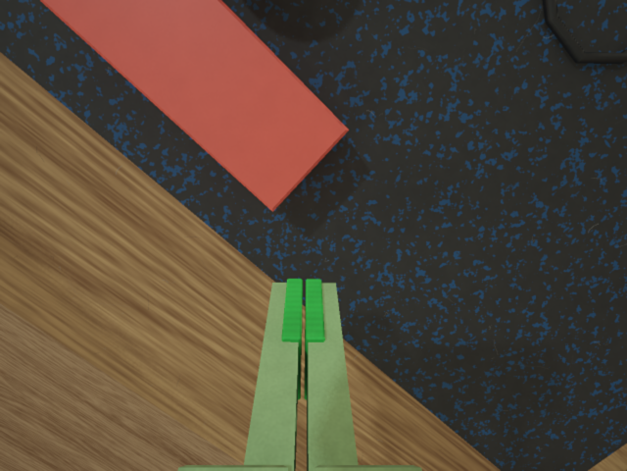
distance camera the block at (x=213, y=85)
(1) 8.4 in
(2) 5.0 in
(2) 5.0 in
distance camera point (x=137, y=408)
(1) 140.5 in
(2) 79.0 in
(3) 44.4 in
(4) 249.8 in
(3) 44.4 in
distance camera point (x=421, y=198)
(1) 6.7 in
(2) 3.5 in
(1) 6.7 in
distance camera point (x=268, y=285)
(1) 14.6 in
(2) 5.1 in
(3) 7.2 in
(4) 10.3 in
(3) 7.2 in
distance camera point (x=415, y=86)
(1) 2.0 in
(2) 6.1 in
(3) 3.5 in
(2) 6.1 in
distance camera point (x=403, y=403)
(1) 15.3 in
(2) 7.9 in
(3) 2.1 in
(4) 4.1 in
(2) 7.9 in
